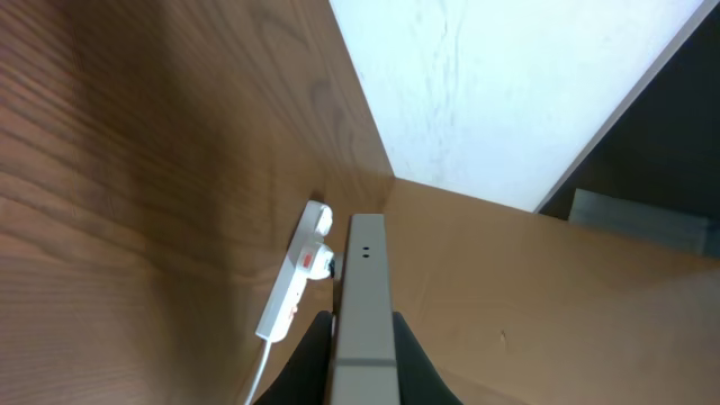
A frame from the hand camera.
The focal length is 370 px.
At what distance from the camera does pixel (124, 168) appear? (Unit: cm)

25.3 cm

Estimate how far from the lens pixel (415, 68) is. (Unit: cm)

51.0 cm

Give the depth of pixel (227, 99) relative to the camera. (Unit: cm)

32.9 cm

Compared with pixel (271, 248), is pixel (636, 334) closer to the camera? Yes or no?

No

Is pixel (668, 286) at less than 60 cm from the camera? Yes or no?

No

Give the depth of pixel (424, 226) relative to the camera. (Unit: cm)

92.5 cm

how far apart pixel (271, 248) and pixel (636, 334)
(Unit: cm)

75.7 cm

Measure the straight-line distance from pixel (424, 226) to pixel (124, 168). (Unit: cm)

75.0 cm

